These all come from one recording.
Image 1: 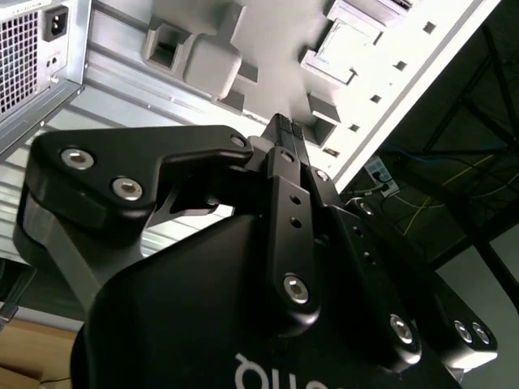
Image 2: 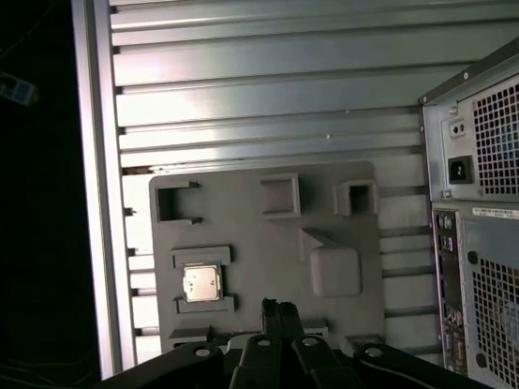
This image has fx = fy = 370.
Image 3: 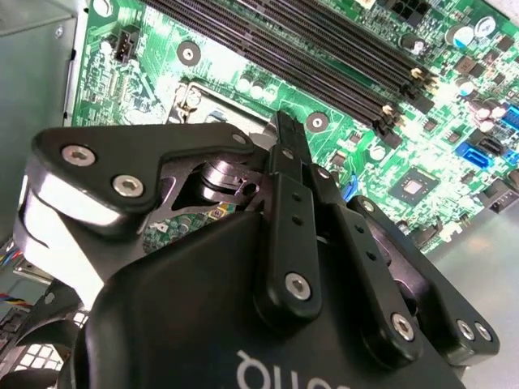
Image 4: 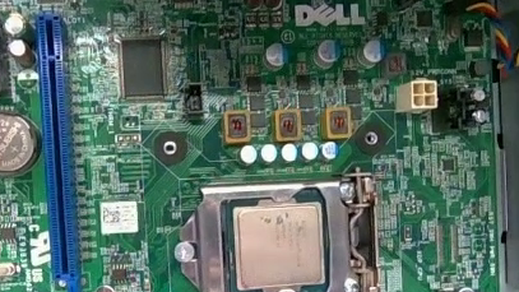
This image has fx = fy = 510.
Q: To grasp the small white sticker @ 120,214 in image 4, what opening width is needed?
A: Best guess: 13 mm.
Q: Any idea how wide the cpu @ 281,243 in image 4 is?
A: Something like 32 mm.
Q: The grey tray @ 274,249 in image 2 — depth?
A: The grey tray @ 274,249 in image 2 sits about 357 mm away.
